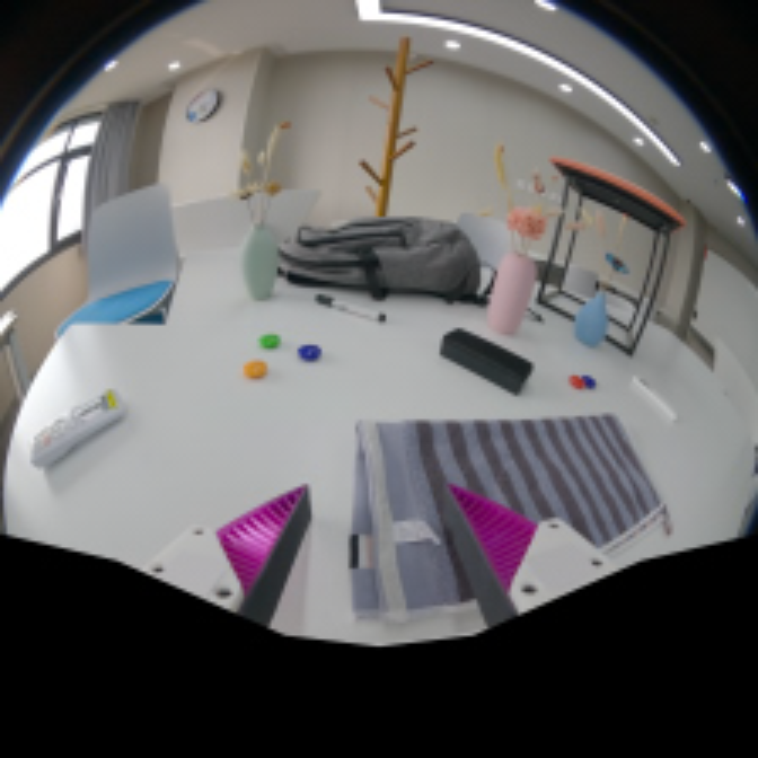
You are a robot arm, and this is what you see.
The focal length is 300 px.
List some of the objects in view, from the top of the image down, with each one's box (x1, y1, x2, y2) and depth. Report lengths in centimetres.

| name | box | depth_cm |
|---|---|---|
| gray backpack | [277, 217, 487, 305] | 54.9 |
| green vase | [244, 227, 277, 301] | 46.0 |
| pink vase | [487, 254, 538, 335] | 47.5 |
| blue vase | [575, 291, 609, 349] | 53.0 |
| black case | [440, 328, 531, 393] | 38.6 |
| blue button | [298, 345, 321, 362] | 36.3 |
| orange button | [244, 362, 267, 379] | 31.9 |
| striped cloth | [352, 416, 670, 619] | 23.6 |

